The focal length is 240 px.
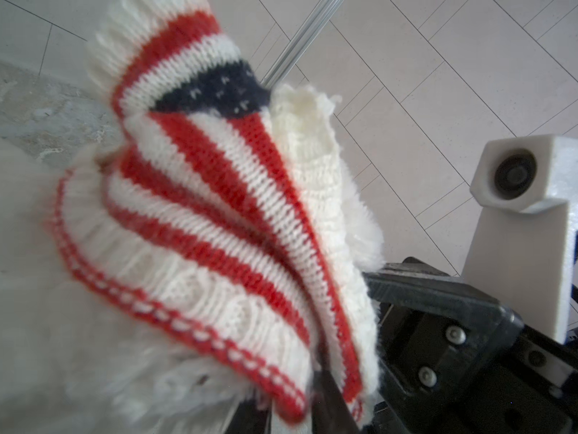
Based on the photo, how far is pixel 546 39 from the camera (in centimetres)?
50.0

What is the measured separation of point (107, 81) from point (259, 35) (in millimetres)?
691

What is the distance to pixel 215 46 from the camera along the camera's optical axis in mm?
70

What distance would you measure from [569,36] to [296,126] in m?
0.744

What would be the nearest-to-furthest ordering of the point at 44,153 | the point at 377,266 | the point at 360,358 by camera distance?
the point at 360,358 → the point at 377,266 → the point at 44,153

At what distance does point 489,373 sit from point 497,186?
0.083 metres

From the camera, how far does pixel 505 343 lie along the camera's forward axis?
0.099 m

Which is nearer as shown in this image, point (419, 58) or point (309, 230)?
point (309, 230)

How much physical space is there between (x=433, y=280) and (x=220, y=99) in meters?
0.115

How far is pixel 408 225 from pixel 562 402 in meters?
0.582

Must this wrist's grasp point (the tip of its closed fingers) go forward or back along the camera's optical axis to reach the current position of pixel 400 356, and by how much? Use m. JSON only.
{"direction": "forward", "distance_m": 0.021}

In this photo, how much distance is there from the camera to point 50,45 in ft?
1.394

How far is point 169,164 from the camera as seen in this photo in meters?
0.063

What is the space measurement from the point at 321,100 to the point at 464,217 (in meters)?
0.644

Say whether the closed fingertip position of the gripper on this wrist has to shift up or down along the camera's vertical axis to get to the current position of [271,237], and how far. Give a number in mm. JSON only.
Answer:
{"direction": "up", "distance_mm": 51}

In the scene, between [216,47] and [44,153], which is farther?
[44,153]

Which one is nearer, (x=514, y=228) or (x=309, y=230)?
(x=309, y=230)

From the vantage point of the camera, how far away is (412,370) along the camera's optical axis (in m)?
0.107

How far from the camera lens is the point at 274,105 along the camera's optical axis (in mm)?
72

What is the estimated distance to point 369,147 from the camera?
661 mm

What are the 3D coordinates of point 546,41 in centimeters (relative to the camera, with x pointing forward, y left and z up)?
(50.0, -51.4, 32.7)

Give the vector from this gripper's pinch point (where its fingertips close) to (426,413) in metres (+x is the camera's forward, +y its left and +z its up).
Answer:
(0.012, -0.062, -0.026)

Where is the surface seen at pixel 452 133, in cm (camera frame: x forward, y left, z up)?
(57.6, -38.4, 18.2)

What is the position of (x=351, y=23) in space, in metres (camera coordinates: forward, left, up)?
(0.663, -0.164, 0.472)

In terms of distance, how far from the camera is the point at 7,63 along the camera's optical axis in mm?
395

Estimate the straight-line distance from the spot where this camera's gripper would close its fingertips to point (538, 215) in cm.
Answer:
13.0

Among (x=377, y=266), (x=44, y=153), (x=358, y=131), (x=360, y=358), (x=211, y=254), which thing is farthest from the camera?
(x=358, y=131)
